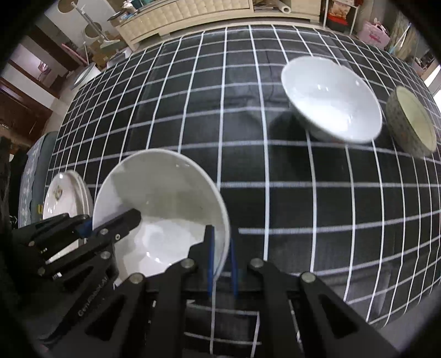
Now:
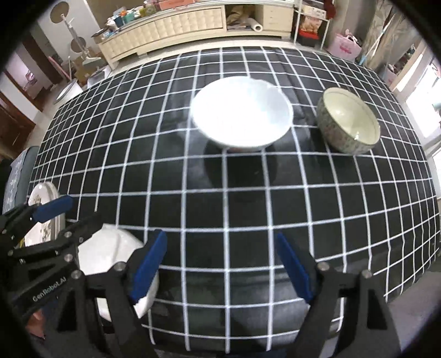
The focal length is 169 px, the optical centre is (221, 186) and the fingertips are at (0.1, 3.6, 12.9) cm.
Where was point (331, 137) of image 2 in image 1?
[403, 138]
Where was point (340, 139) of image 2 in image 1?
[410, 141]
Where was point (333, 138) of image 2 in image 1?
[405, 140]
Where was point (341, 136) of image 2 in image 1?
[412, 139]
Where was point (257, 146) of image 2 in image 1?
[356, 140]
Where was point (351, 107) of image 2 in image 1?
[414, 110]
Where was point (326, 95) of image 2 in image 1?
[398, 94]
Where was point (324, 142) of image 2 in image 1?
[391, 139]
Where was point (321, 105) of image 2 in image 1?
[396, 105]
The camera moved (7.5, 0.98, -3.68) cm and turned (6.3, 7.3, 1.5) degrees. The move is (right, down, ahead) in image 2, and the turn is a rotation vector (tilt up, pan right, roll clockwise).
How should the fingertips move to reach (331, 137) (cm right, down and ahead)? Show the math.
Match in image 1: (403, 138)
Lens distortion: too large to triangulate
Estimated depth ~ 19.9 cm
Right of the camera ~ 16.0 cm
Down from the camera ~ -7.2 cm
From the fingertips = (right, down, depth) - fingertips = (16.0, -7.2, 19.9) - (0.1, 3.6, 12.9) = (15.9, -10.8, 7.0) cm
If I closed now, would that point be between the fingertips? no
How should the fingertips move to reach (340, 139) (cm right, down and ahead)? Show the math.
Match in image 1: (410, 141)
Lens distortion: too large to triangulate
Estimated depth ~ 18.5 cm
Right of the camera ~ 16.6 cm
Down from the camera ~ -6.6 cm
From the fingertips = (right, down, depth) - fingertips = (16.6, -6.6, 18.5) - (0.1, 3.6, 12.9) = (16.5, -10.2, 5.6) cm
If I closed now, would that point be between the fingertips? no
